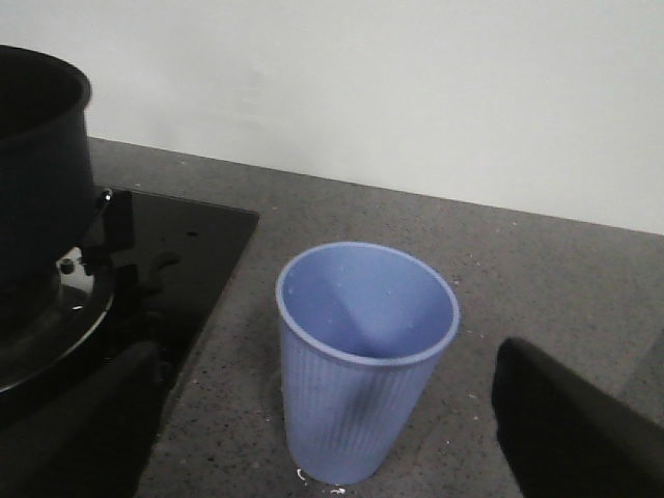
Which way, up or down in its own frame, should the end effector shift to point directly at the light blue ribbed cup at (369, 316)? Move the gripper down.
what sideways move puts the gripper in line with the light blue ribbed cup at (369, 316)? My estimate is 0.7in to the right.
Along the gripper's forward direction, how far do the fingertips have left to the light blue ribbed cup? 5.6in forward.
